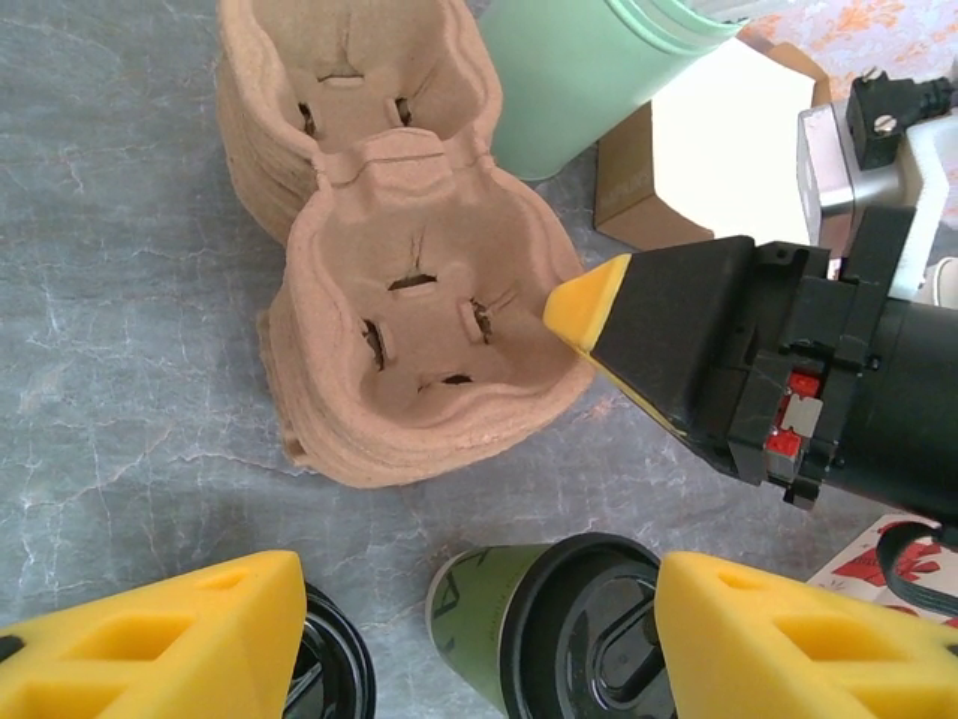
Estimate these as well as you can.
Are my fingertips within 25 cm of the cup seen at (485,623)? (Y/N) Y
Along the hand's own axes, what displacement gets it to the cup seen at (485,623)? right: 0.3 cm, then down: 12.5 cm, then forward: 9.6 cm
